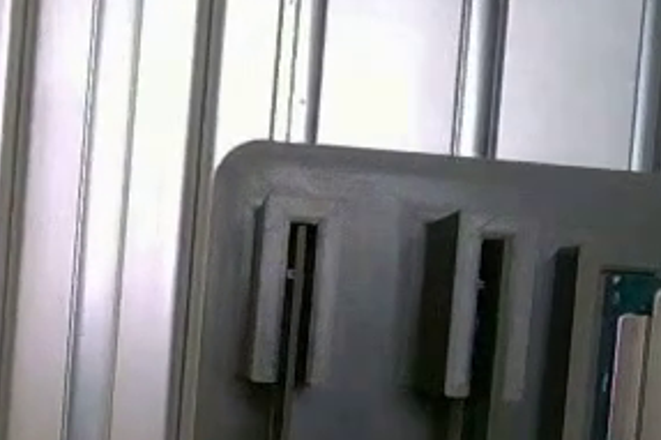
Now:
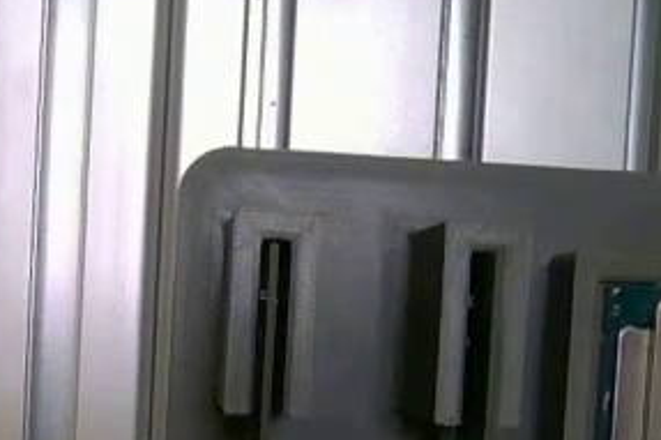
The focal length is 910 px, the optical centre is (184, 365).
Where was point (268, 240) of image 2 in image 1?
[296, 224]
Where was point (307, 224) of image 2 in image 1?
[331, 210]
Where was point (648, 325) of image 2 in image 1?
[646, 313]
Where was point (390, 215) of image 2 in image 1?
[409, 204]
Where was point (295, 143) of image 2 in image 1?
[322, 139]
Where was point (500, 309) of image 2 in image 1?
[508, 295]
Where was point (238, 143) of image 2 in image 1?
[269, 137]
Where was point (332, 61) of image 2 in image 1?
[359, 64]
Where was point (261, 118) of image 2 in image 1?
[291, 115]
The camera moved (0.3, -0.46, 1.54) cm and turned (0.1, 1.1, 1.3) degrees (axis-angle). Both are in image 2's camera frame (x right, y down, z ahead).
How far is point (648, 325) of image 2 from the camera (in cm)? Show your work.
In image 1: (646, 313)
Lens distortion: small
Without the rotation = (646, 313) rotated by (-0.1, -1.1, -1.3) degrees = (623, 305)
Shift in x = 623 - 648 = -25 px
Pixels from centre = 623 - 184 = 439 px
Depth = (focal length × move right - pixels from centre × move ahead) / shift = (910 × 0.3 - 439 × 1.54) / (-25) = (273 - 676.06) / (-25) = -403.06 / (-25) = 16.1 cm
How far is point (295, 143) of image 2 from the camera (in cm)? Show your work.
In image 1: (322, 139)
Lens distortion: small
Without the rotation = (322, 139) rotated by (-0.1, -1.1, -1.3) degrees = (299, 138)
Shift in y = 138 - 143 = -5 px, too small to triangulate
Depth by eye ≈ 18.2 cm
